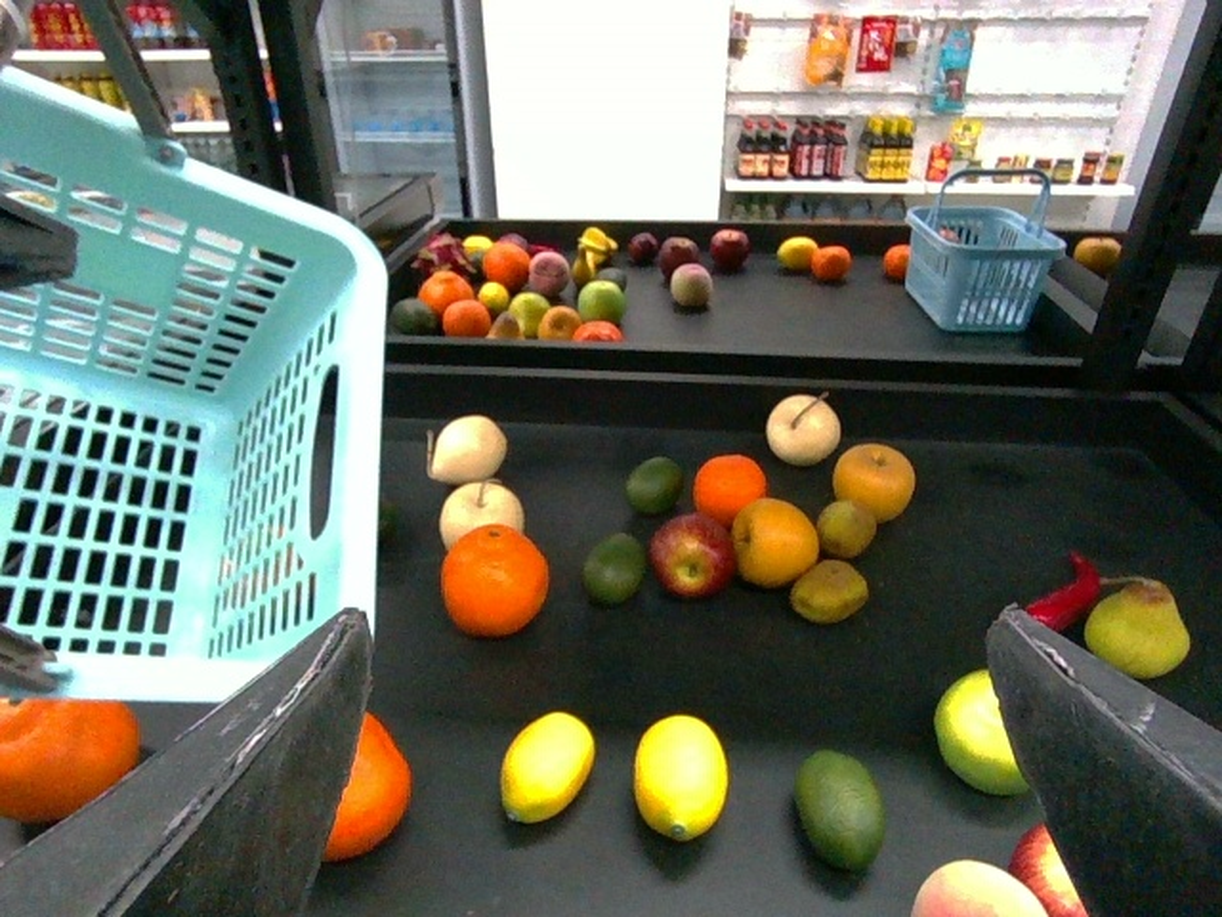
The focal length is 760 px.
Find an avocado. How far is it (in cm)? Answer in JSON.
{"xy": [839, 812], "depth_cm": 49.8}
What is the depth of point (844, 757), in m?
0.536
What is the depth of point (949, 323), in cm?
143.5
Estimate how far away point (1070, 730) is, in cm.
8.4
